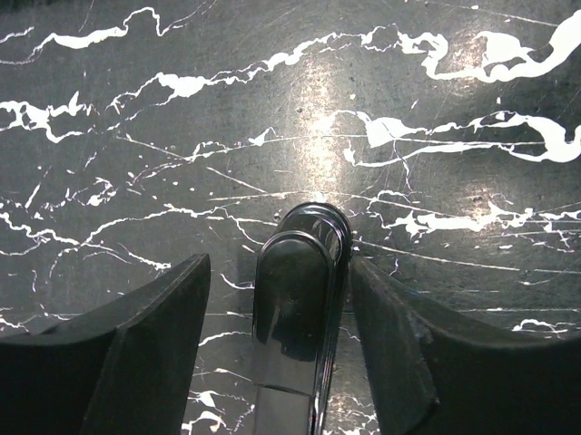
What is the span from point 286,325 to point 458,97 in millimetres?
130

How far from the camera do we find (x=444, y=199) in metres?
0.168

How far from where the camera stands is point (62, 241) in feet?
0.701

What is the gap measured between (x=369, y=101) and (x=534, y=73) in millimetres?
73

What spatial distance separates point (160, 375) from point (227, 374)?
14.5 cm

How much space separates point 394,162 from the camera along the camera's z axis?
0.564ft

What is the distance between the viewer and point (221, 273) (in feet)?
0.635

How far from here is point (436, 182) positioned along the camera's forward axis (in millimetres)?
168

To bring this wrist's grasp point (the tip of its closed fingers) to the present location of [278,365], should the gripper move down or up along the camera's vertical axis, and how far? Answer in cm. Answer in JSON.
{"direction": "down", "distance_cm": 3.6}

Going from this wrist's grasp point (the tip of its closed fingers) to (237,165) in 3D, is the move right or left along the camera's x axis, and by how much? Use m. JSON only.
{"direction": "left", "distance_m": 0.023}

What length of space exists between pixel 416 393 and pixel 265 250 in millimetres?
68

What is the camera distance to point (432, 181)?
16.9 cm

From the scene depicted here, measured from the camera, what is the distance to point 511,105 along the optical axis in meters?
0.160

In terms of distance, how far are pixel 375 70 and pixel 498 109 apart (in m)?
0.059

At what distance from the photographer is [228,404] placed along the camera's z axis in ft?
0.647

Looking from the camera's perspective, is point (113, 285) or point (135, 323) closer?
point (135, 323)

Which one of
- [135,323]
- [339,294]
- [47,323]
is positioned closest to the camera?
[135,323]

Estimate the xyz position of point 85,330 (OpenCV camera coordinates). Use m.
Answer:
(-0.043, 0.024, 0.076)

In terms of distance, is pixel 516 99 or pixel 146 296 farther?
pixel 516 99

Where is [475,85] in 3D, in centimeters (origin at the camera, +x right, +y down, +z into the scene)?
(8.8, -6.2, 16.3)

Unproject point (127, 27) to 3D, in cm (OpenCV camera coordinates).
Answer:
(-8.8, -10.8, 19.7)

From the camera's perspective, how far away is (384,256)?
0.175 meters

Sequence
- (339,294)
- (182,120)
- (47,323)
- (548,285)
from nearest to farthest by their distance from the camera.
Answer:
(339,294)
(548,285)
(182,120)
(47,323)

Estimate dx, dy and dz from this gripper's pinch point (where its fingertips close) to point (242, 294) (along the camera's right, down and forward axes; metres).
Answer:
(-0.020, 0.022, 0.042)

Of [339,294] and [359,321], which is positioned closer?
[359,321]

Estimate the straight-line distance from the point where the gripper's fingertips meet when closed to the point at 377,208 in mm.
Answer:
59

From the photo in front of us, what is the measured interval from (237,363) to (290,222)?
3.95 inches
